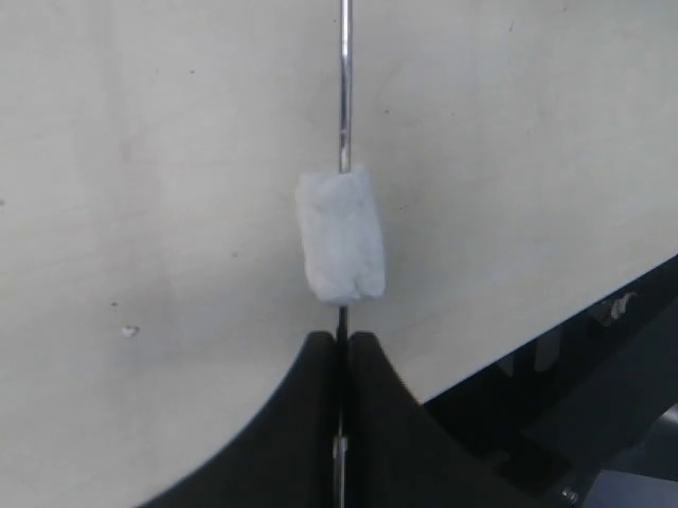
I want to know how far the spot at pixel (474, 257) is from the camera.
245 mm
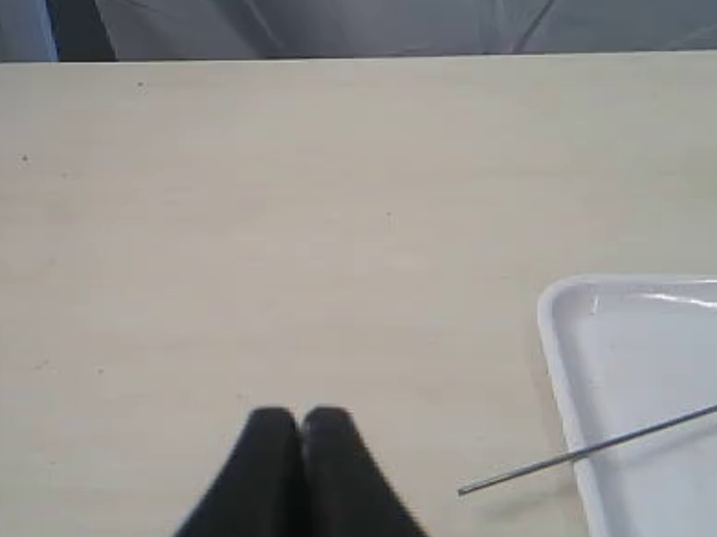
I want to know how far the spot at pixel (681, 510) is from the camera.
330 mm
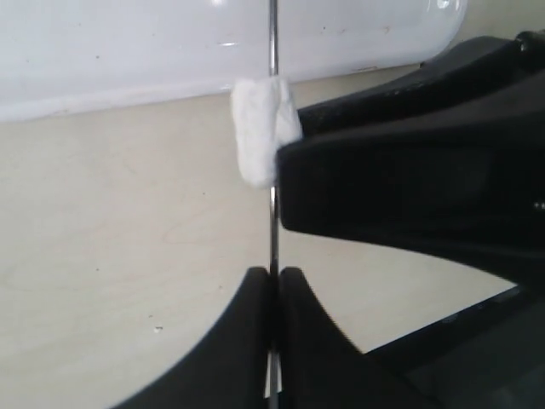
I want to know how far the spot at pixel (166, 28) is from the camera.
179 mm
